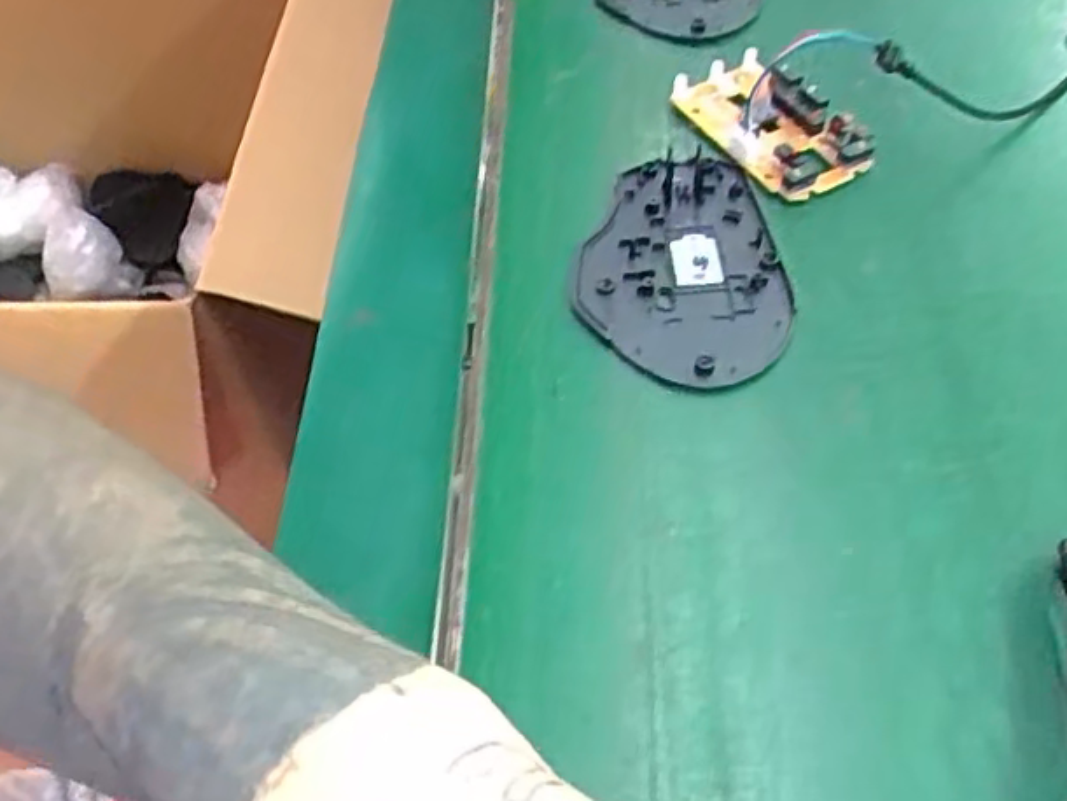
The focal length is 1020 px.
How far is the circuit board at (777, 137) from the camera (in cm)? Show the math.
Opposite edges: (712, 61), (848, 182)
Real size ≈ 7.3 cm
Size in the image = sqrt((848 - 712)^2 + (182 - 61)^2) = 182 px
Depth = focal length * real size / size in the image = 1020 * 7.3 / 182 = 40.9 cm
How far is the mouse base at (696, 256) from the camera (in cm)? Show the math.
Opposite edges: (698, 150), (698, 390)
Real size ≈ 8.6 cm
Size in the image = 390 - 150 = 240 px
Depth = focal length * real size / size in the image = 1020 * 8.6 / 240 = 36.5 cm
